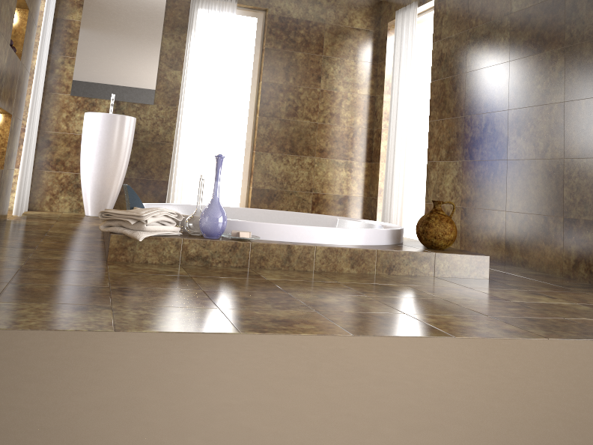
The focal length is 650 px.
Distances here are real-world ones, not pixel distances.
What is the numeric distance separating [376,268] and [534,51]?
203 cm

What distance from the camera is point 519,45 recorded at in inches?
176

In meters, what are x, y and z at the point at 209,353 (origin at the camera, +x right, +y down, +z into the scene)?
(-0.21, 0.30, 1.67)

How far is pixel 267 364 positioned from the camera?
162cm

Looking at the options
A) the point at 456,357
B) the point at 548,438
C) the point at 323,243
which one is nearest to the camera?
the point at 548,438

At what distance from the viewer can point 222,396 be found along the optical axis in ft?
4.47

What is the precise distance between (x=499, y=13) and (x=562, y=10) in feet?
2.36

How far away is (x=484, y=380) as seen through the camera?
5.41ft

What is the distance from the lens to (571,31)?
13.0 ft

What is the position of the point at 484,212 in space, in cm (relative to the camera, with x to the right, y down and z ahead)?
(138, -8, 489)

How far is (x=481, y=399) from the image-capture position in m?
1.49

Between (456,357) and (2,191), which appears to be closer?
(456,357)

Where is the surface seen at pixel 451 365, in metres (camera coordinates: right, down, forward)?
(0.39, 0.35, 1.76)

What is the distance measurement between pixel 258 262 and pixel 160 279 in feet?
2.23

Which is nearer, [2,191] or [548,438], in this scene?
[548,438]

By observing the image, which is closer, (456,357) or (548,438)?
(548,438)

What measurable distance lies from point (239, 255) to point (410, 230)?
3.73 meters

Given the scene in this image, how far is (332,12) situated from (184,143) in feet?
6.89

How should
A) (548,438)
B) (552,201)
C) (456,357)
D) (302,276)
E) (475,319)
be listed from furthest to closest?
(552,201)
(302,276)
(475,319)
(456,357)
(548,438)

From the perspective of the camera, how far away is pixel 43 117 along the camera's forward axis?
19.3 feet

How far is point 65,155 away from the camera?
5.98 m

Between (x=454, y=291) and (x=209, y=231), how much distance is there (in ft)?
3.86

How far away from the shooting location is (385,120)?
6676 mm
